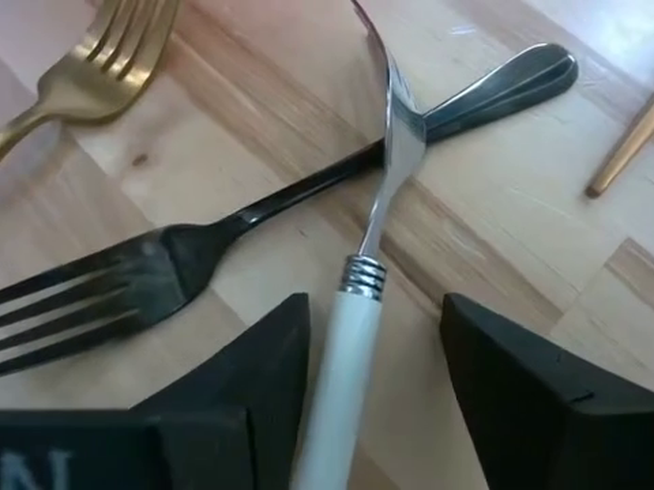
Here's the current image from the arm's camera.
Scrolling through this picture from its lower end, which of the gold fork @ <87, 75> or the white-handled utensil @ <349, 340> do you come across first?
the white-handled utensil

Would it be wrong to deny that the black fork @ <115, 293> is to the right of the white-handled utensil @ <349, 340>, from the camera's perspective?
no

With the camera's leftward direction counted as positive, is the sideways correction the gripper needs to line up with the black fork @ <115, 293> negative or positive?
positive

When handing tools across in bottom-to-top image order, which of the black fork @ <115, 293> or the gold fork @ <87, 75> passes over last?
the gold fork

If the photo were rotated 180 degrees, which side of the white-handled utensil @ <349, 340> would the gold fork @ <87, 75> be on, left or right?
right

